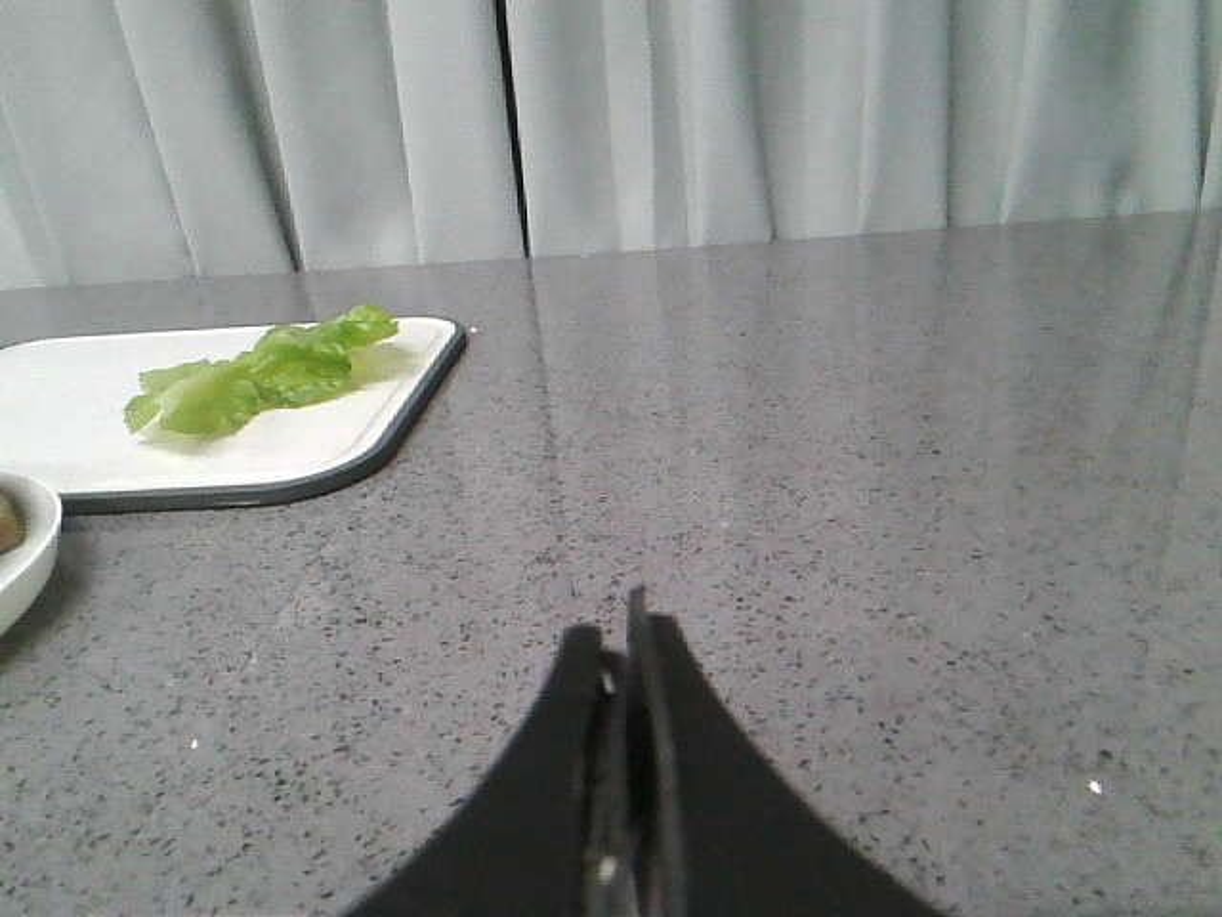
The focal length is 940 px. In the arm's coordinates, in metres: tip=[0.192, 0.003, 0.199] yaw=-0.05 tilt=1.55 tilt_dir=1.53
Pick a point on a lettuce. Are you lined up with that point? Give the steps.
Lettuce: pixel (298, 367)
Going straight down, the gripper lands: below the picture
Error right in the picture: about -0.170 m
Error up in the picture: about 0.361 m
Picture right, in the arm's axes = (cos(yaw), sin(yaw)) = (cos(-0.05), sin(-0.05)) = (0.999, -0.050)
Picture up, in the arm's axes = (-sin(yaw), cos(yaw)) = (0.050, 0.999)
Move = error right * picture right + error up * picture up = -0.170 * (0.999, -0.050) + 0.361 * (0.050, 0.999) = (-0.152, 0.369) m
Target = tip + move = (0.192, 0.003) + (-0.152, 0.369) = (0.040, 0.372) m
Length of the move = sqrt((-0.152)^2 + 0.369^2) = 0.399 m
Lined up (within 0.02 m)? 0.399 >= 0.02, so no
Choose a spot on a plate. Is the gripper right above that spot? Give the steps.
Plate: pixel (27, 564)
Going straight down, the gripper lands: below the picture
Error right in the picture: about -0.202 m
Error up in the picture: about 0.173 m
Picture right, in the arm's axes = (cos(yaw), sin(yaw)) = (cos(-0.05), sin(-0.05)) = (0.999, -0.050)
Picture up, in the arm's axes = (-sin(yaw), cos(yaw)) = (0.050, 0.999)
Move = error right * picture right + error up * picture up = -0.202 * (0.999, -0.050) + 0.173 * (0.050, 0.999) = (-0.193, 0.183) m
Target = tip + move = (0.192, 0.003) + (-0.193, 0.183) = (-0.001, 0.186) m
Length of the move = sqrt((-0.193)^2 + 0.183^2) = 0.266 m
Lined up (within 0.02 m)? 0.266 >= 0.02, so no
